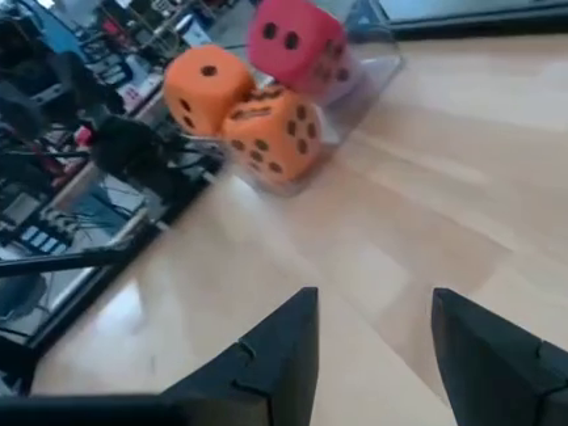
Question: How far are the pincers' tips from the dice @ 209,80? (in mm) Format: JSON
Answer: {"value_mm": 427}

